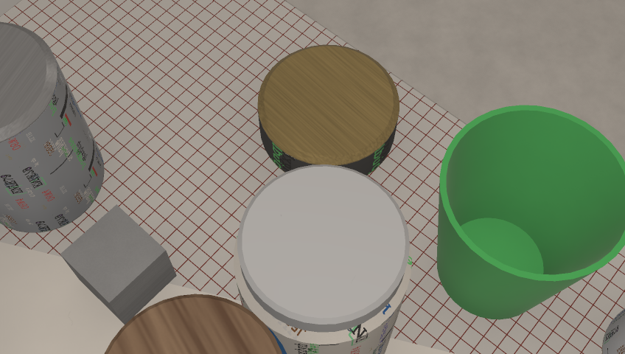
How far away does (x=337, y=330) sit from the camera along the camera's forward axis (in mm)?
319

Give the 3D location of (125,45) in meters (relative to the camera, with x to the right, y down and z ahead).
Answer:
(-0.125, -0.088, 0.528)

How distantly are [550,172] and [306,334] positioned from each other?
172 mm

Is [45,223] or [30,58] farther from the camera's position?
[45,223]

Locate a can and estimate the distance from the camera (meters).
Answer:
[328, 110], 0.465 meters

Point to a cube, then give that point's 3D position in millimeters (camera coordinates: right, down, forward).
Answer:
(120, 263), at (-101, 46, 415)

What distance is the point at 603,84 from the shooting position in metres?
1.381

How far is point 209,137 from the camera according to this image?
1.628 ft

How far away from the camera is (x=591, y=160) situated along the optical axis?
1.282 feet

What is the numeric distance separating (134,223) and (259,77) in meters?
0.142

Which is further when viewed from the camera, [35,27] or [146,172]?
[35,27]

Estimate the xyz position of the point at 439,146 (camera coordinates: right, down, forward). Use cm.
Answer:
(8.0, -1.9, 49.4)

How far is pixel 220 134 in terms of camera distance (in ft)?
1.631

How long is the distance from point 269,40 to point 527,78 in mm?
950

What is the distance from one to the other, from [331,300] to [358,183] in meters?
0.054

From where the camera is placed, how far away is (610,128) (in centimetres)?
134.0

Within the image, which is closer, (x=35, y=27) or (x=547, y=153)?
(x=547, y=153)

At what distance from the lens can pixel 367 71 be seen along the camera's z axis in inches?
18.80

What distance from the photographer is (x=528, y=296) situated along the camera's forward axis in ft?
1.244
